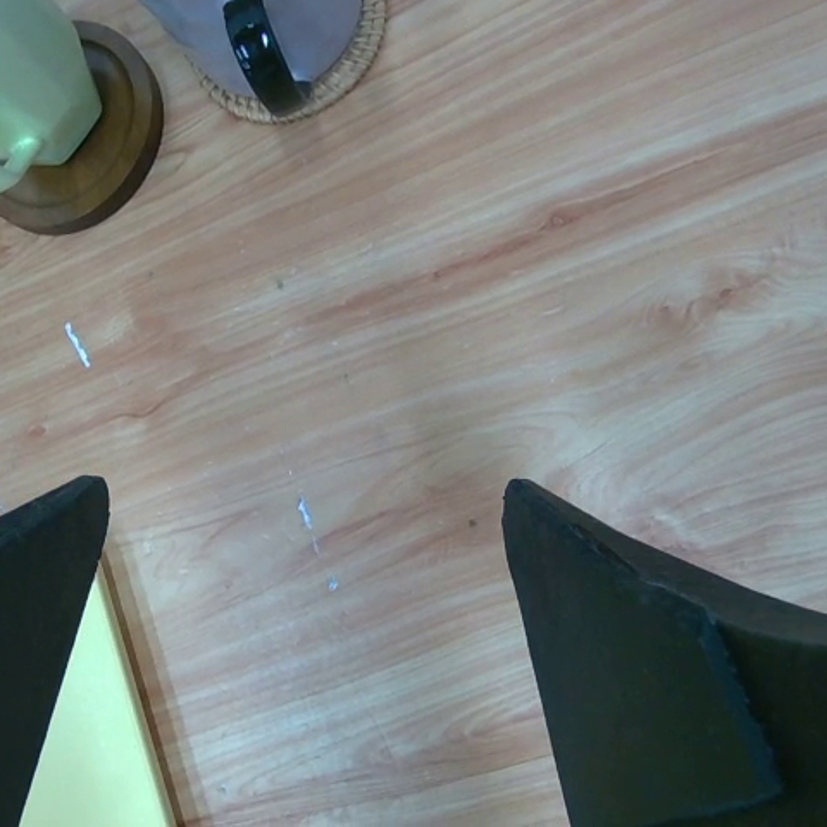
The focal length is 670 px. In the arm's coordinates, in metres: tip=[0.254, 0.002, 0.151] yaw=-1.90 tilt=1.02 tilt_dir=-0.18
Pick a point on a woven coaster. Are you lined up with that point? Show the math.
Woven coaster: pixel (338, 81)
Where the gripper would land, going straight down: (397, 499)
Offset right in the image ≈ -0.022 m
Offset up in the image ≈ 0.189 m
Image right, in the arm's axes = (cos(yaw), sin(yaw)) = (cos(-1.90), sin(-1.90)) = (-0.323, -0.946)
Image up, in the arm's axes = (-sin(yaw), cos(yaw)) = (0.946, -0.323)
Move = offset right × image right + offset up × image up = -0.022 × (-0.323, -0.946) + 0.189 × (0.946, -0.323) = (0.186, -0.040) m
New position = tip + move = (0.254, 0.002) + (0.186, -0.040) = (0.440, -0.038) m
Length of the move = √(0.186² + (-0.040)²) = 0.190 m
Lined up (within 0.02 m)? 0.190 ≥ 0.02, so no
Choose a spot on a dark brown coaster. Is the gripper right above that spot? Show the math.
Dark brown coaster: pixel (62, 198)
Where the gripper would land, going straight down: (397, 499)
Offset right in the image ≈ -0.161 m
Offset up in the image ≈ 0.148 m
Image right, in the arm's axes = (cos(yaw), sin(yaw)) = (cos(-1.90), sin(-1.90)) = (-0.323, -0.946)
Image up, in the arm's axes = (-sin(yaw), cos(yaw)) = (0.946, -0.323)
Move = offset right × image right + offset up × image up = -0.161 × (-0.323, -0.946) + 0.148 × (0.946, -0.323) = (0.192, 0.105) m
New position = tip + move = (0.254, 0.002) + (0.192, 0.105) = (0.446, 0.107) m
Length of the move = √(0.192² + 0.105²) = 0.219 m
Lined up (within 0.02 m)? 0.219 ≥ 0.02, so no
